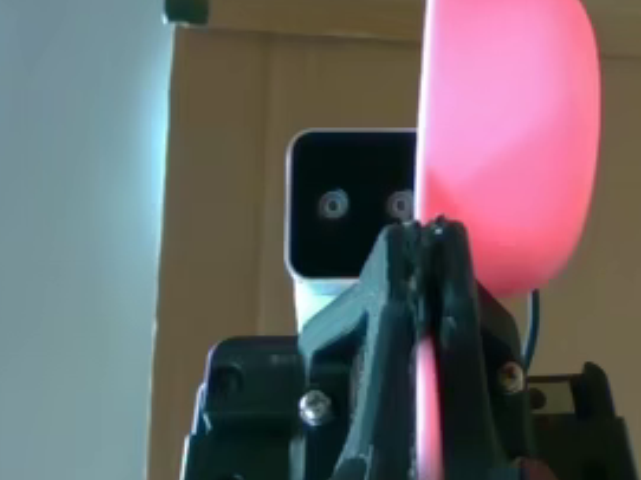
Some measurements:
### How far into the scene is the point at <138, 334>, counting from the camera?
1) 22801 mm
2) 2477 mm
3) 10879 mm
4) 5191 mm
2

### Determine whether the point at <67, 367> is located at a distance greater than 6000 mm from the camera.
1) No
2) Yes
1

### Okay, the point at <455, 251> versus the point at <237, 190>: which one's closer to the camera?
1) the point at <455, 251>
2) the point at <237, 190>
1

